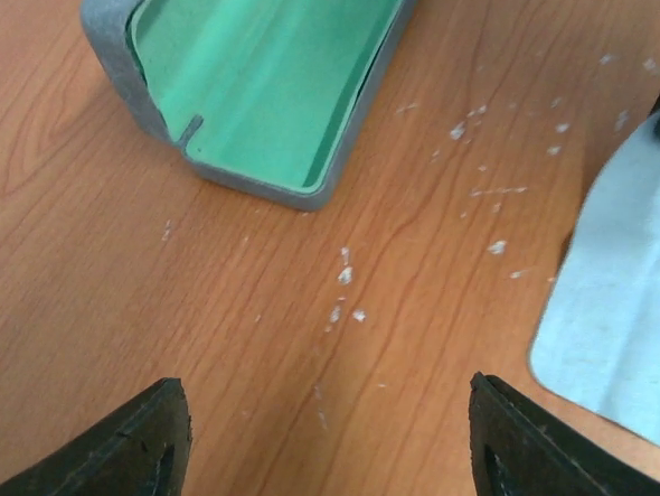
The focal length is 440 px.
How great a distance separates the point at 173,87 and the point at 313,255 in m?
0.09

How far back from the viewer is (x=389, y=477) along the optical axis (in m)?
0.14

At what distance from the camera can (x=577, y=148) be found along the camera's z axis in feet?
0.60

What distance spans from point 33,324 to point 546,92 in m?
0.24

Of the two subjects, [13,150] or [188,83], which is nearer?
[188,83]

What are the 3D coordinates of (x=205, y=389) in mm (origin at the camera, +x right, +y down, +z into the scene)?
(-46, 52, 159)

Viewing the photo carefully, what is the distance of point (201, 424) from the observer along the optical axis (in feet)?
0.51

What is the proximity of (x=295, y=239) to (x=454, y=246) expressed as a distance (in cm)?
6.3

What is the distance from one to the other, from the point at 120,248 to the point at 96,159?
5.2 centimetres

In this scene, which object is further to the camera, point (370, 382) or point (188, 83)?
point (188, 83)

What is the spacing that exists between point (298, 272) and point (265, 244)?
0.02 meters

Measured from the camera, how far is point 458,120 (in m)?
0.20

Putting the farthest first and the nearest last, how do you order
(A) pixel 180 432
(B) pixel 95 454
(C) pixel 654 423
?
(C) pixel 654 423, (A) pixel 180 432, (B) pixel 95 454

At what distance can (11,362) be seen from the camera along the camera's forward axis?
17.1 centimetres

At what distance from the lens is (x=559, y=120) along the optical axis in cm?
18.9

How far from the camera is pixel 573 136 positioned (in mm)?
186

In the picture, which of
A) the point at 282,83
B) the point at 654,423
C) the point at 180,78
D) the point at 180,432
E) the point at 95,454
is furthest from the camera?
the point at 282,83

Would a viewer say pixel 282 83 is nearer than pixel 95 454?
No

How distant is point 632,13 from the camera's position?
0.685 ft

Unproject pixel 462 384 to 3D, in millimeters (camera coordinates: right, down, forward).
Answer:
(46, 47, 152)

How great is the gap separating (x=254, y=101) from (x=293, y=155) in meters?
0.04

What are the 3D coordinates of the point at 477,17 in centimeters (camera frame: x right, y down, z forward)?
(7.4, -11.5, 21.8)

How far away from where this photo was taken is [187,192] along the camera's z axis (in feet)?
0.64
